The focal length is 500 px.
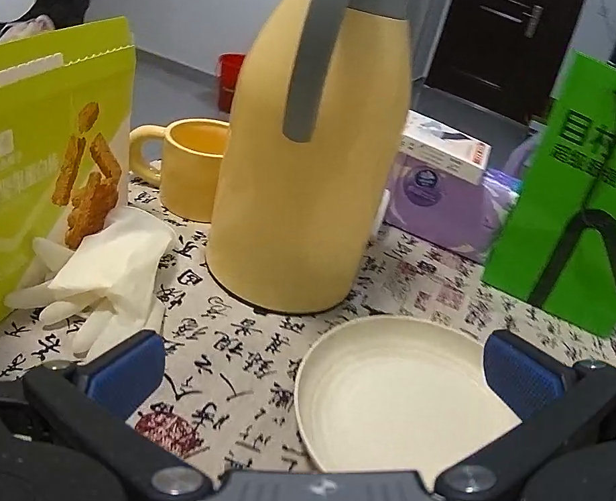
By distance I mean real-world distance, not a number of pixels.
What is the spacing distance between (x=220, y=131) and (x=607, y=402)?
1.685 ft

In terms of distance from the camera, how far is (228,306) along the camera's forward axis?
1.376ft

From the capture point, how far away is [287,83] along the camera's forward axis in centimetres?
32.6

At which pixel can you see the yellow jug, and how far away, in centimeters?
[312, 141], 34.0 centimeters

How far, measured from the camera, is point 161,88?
2905 millimetres

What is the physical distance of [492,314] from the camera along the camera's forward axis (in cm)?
48.1

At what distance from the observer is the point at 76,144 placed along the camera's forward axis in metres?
0.36

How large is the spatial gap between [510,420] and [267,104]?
0.32 meters

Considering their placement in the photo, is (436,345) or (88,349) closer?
(88,349)

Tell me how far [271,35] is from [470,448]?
0.34 meters

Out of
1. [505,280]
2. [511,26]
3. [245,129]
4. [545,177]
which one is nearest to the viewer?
[245,129]

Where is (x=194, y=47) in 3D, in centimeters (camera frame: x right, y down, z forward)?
(-74.1, -128.8, 297.2)

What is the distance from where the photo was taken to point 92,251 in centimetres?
37.7

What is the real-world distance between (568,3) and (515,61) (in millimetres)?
787

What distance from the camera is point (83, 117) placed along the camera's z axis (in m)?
0.35

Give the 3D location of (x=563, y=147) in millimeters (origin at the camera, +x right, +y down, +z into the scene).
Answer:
(257, -100, 450)

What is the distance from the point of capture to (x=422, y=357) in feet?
1.38

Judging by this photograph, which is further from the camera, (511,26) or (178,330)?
(511,26)
